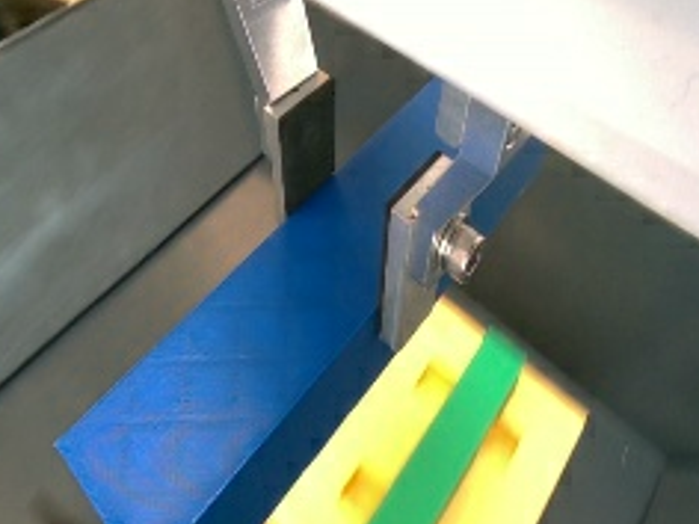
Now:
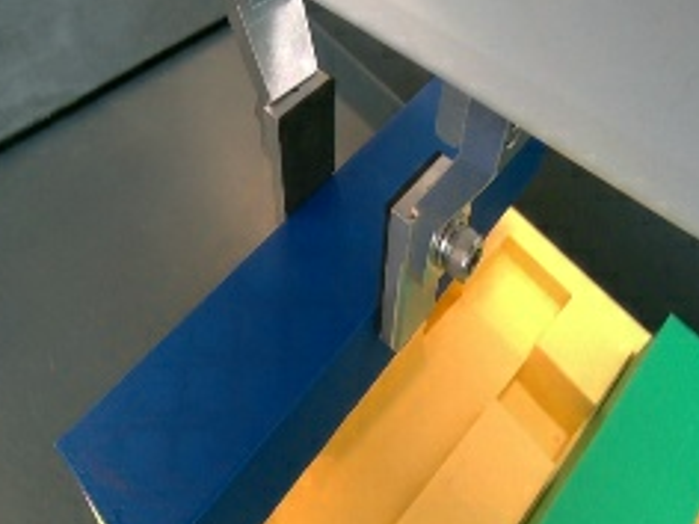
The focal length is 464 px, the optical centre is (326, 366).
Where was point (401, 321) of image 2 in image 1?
moved
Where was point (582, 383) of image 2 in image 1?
[453, 372]
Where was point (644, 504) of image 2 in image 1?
[468, 421]
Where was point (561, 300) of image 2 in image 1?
[445, 330]
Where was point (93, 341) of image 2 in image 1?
hidden
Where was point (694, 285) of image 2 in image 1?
[523, 308]
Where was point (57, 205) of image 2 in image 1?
[156, 316]
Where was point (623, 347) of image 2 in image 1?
[475, 350]
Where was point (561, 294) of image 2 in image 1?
[445, 327]
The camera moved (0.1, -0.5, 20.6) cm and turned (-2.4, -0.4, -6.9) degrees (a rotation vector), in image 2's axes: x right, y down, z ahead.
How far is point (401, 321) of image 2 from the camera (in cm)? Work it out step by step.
Match in image 1: it moved, so can't triangulate
Estimated depth ≈ 13.2 cm
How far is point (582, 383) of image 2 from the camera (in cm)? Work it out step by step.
Match in image 1: (453, 372)
Lens distortion: small
Corrected for the turn = (453, 372) rotated by (2.4, 0.4, 6.9) degrees = (456, 368)
Shift in x = 456 − 582 = -126 px
Pixels from centre = 456 − 326 = 130 px
Depth = (focal length × move right − pixels from centre × move ahead) ÷ shift = (464 × 0.1 − 130 × 20.6) ÷ (-126) = (46.4 − 2678) ÷ (-126) = -2631.6 ÷ (-126) = 20.9 cm
